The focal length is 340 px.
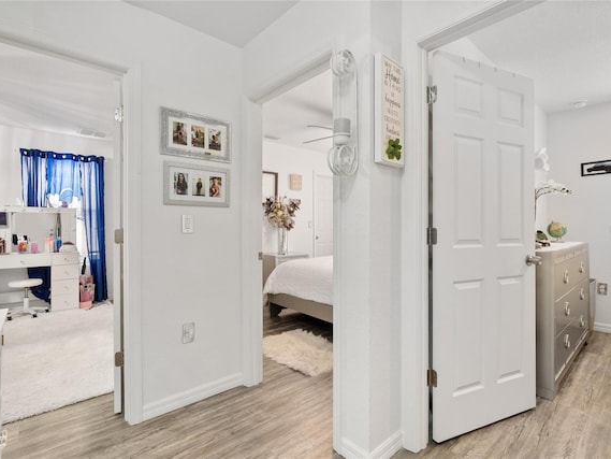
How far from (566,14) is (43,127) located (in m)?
5.71

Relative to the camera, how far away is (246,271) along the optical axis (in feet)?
7.98

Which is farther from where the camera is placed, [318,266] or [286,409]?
[318,266]

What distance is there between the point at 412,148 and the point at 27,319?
4896mm

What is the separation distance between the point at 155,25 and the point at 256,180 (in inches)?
43.9

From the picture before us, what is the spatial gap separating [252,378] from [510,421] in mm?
1625

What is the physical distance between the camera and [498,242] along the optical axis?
6.32ft

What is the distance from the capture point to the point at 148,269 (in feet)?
6.63

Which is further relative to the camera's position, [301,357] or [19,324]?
[19,324]

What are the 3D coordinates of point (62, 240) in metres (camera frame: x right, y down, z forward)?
(-3.46, 0.15, 4.82)

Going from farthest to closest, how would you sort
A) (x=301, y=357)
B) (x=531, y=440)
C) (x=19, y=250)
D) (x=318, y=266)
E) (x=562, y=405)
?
(x=19, y=250), (x=318, y=266), (x=301, y=357), (x=562, y=405), (x=531, y=440)

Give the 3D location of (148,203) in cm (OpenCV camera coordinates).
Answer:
(-94, -15, 203)

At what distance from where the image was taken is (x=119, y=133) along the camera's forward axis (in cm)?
203

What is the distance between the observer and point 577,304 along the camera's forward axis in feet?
8.96

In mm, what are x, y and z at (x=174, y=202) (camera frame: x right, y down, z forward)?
(-821, -168, 2119)

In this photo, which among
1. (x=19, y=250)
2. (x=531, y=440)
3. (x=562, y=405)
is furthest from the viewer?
(x=19, y=250)

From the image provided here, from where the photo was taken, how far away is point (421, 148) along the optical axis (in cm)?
172

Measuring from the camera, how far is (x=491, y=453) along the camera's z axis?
5.53 feet

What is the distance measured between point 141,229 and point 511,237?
2162 mm

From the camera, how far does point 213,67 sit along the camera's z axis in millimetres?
2315

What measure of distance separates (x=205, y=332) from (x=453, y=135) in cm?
193

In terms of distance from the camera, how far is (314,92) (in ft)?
11.2

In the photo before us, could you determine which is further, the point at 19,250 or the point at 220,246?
the point at 19,250
